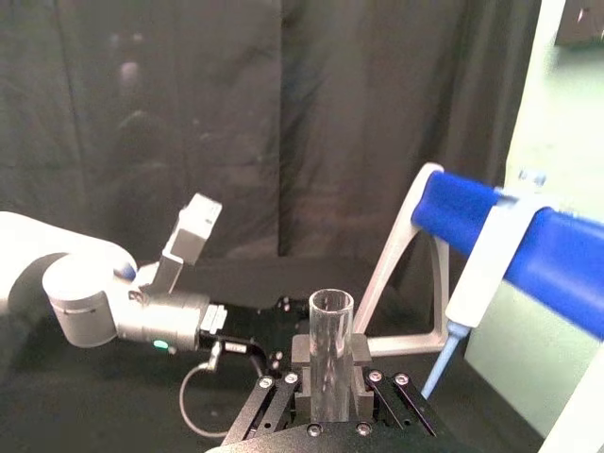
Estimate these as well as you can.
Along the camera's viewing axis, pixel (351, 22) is 28.0 in out.
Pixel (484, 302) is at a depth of 12.4 in.
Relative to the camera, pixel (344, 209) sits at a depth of 33.2 in.
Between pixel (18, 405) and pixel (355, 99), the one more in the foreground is pixel (18, 405).
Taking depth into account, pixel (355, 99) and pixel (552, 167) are 16.1 in apart.
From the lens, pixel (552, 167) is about 28.2 in away.
